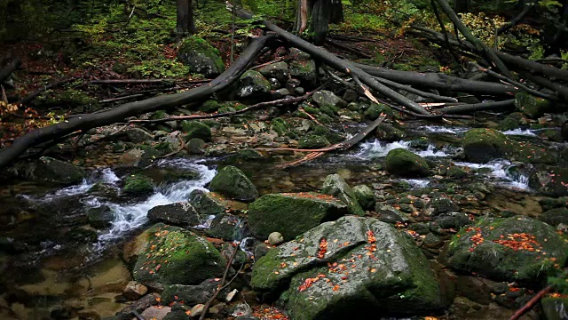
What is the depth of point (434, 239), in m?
6.15
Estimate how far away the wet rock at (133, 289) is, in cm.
508.2
